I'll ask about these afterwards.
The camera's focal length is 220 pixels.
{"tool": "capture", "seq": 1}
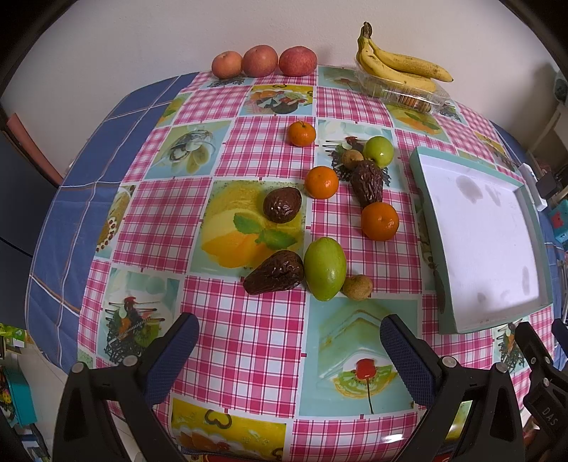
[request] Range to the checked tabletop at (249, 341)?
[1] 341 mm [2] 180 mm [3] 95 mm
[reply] 2
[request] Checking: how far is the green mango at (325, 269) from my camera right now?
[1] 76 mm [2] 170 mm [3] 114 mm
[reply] 2
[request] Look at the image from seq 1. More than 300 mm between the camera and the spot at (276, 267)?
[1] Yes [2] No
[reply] 2
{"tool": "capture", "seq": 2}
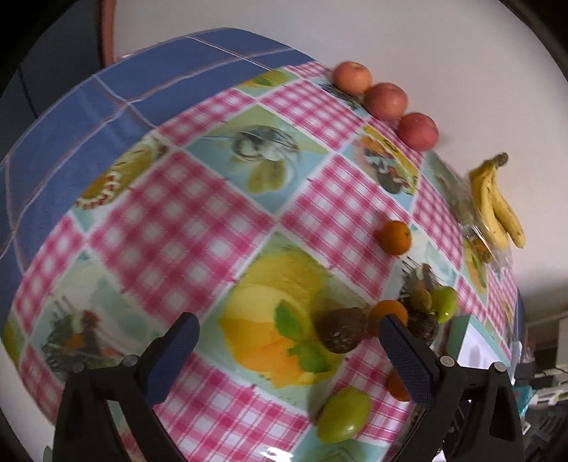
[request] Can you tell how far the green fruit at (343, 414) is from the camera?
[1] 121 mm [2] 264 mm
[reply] 1
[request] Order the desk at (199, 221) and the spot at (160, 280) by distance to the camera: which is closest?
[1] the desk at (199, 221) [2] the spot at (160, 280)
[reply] 2
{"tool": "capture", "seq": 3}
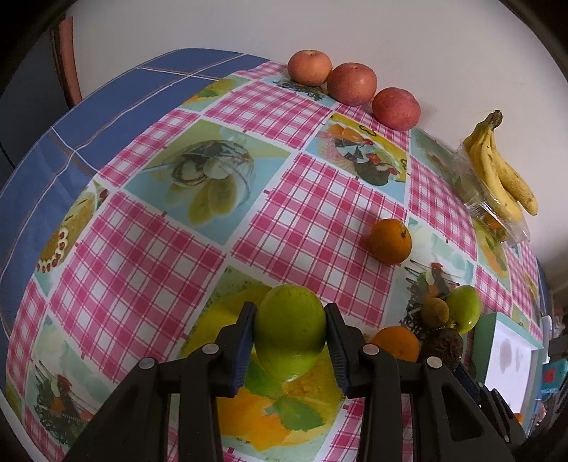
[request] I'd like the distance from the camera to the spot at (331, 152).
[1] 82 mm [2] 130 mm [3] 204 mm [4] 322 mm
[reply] 3
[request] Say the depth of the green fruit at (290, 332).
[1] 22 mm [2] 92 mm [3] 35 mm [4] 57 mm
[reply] 2
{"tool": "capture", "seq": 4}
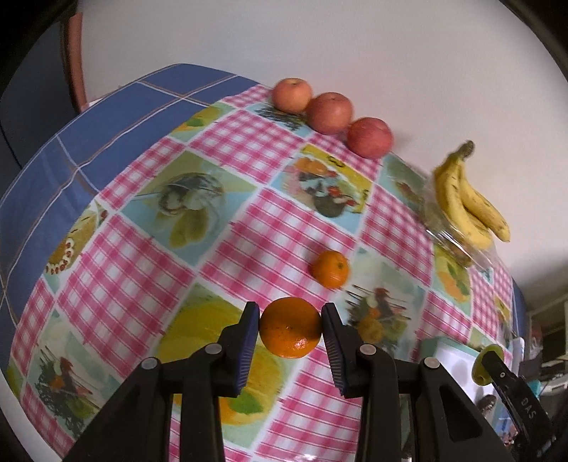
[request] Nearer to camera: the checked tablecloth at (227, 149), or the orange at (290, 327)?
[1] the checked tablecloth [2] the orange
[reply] 2
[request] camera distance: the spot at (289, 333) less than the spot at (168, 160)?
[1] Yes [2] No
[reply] 1
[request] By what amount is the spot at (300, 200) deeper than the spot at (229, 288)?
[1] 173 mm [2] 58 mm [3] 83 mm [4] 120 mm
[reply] 2
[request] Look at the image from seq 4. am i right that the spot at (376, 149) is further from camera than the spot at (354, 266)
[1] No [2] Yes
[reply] 2
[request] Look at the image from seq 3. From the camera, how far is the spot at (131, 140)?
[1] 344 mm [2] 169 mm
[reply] 2
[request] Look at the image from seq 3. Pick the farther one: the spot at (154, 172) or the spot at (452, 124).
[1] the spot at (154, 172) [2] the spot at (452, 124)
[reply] 2
